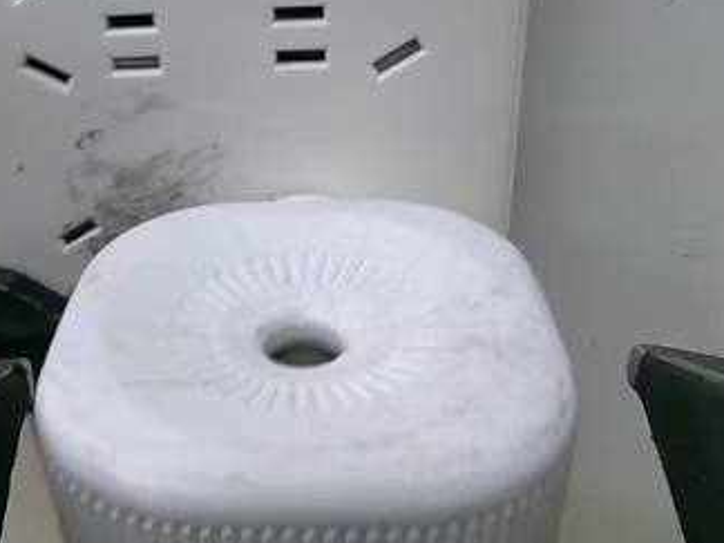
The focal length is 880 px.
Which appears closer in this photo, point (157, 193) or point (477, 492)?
point (477, 492)

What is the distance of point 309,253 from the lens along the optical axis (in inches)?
4.36

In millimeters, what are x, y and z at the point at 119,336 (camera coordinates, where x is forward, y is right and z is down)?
(96, -27, 8)

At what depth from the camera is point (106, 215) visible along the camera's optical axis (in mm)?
133

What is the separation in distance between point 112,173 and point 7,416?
0.182 ft

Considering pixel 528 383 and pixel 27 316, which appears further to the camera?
pixel 27 316

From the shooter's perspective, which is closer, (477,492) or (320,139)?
(477,492)

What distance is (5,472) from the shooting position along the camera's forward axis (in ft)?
0.270

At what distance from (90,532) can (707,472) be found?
0.201 ft

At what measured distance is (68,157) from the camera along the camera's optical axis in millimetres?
129

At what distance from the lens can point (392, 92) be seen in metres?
0.124

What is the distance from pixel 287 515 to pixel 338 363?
0.021 meters

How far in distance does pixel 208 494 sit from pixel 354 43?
2.67 inches

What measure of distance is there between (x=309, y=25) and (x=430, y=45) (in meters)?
0.017

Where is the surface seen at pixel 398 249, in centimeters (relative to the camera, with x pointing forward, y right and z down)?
(11.1, 0.5, -0.3)

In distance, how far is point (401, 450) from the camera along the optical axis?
0.269ft

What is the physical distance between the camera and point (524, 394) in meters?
0.091

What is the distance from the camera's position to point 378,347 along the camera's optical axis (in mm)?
96

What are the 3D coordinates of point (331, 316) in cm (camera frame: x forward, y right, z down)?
(10.1, -0.4, 0.5)

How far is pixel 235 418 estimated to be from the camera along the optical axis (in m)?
0.085

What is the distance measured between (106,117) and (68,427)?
0.188 ft
